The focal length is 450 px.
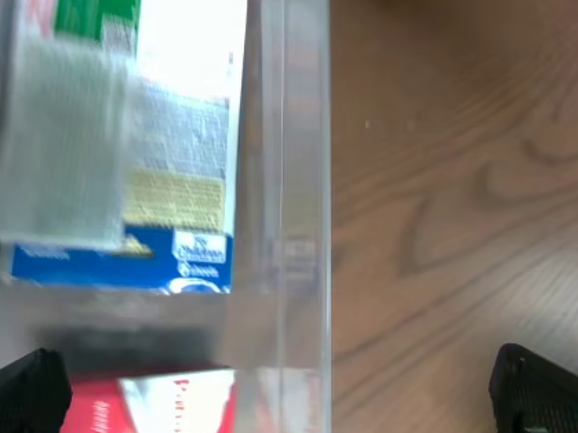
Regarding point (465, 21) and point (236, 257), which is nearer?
point (236, 257)

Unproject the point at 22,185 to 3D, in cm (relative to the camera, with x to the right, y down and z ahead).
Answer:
(-11.3, -1.3, 18.4)

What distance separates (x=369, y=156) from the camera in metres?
0.31

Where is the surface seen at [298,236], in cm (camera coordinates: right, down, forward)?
(0.6, 1.2, 28.0)

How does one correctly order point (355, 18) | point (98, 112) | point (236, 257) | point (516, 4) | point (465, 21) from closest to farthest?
1. point (98, 112)
2. point (236, 257)
3. point (355, 18)
4. point (465, 21)
5. point (516, 4)

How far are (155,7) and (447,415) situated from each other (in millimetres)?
314

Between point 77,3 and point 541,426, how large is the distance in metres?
0.23

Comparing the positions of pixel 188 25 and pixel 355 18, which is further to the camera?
pixel 355 18

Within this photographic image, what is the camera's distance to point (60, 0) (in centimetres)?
20.1

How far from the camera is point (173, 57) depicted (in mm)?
226

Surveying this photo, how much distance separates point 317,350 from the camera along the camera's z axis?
0.28 m

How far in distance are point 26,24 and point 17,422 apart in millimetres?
182

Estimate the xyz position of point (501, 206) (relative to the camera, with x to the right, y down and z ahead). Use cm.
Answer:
(17.0, -0.8, 36.6)

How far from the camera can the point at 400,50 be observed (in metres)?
0.34

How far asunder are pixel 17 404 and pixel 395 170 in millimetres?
280

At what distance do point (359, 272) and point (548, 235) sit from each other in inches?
7.72

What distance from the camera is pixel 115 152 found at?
20.3cm

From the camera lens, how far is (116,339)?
22.4 centimetres

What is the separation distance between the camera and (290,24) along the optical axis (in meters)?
0.30

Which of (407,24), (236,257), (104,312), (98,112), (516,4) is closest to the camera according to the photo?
(98,112)

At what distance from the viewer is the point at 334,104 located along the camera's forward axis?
0.31 metres

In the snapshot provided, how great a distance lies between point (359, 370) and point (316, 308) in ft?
0.16
